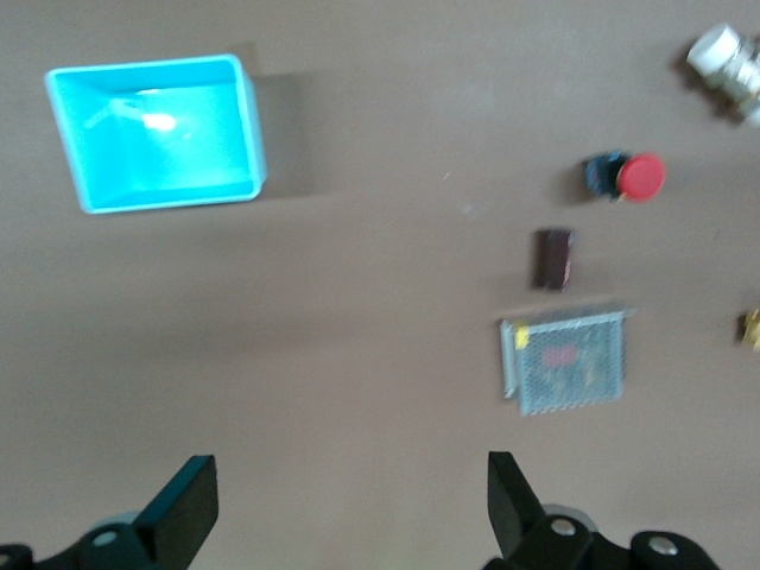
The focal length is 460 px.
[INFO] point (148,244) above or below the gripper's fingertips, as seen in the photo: above
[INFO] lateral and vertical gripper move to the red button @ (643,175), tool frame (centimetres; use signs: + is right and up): 23, 14
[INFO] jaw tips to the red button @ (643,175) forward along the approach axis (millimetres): 232
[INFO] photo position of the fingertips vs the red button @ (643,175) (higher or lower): lower
